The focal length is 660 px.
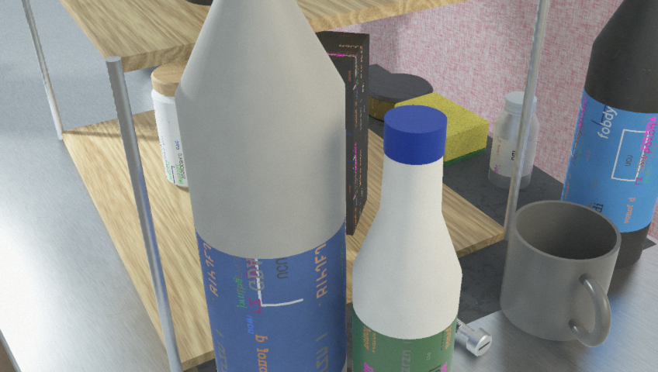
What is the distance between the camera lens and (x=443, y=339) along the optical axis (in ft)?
1.186

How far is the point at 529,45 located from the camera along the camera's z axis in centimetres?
105.4

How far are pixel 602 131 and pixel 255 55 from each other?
12.86 inches

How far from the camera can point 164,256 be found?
1.923ft

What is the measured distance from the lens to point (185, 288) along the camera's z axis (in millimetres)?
549

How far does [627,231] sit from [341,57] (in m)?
0.278

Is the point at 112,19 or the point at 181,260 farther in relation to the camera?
the point at 181,260

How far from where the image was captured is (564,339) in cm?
50.2

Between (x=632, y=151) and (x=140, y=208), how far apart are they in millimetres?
369

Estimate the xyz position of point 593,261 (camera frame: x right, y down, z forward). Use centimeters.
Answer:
(18.5, 5.3, 46.3)

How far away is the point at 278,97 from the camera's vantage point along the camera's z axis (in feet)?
1.005

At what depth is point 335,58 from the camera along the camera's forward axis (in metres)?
0.518

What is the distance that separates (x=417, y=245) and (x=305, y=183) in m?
0.065

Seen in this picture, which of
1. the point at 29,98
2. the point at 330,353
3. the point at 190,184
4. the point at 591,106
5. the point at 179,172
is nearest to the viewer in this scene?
the point at 190,184

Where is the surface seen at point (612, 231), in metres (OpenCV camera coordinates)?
(0.213, 0.034, 0.497)

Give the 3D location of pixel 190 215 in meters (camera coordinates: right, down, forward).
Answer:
(-0.134, 0.028, 0.639)

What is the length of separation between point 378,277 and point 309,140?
0.081 metres

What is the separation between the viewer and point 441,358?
369mm

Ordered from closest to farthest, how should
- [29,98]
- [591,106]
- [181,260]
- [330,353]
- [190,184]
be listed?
[190,184] → [330,353] → [591,106] → [181,260] → [29,98]

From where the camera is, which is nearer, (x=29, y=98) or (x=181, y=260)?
(x=181, y=260)

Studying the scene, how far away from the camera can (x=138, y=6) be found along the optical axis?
43.0cm

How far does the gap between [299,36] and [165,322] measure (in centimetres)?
23.5

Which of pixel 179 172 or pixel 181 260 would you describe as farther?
pixel 179 172
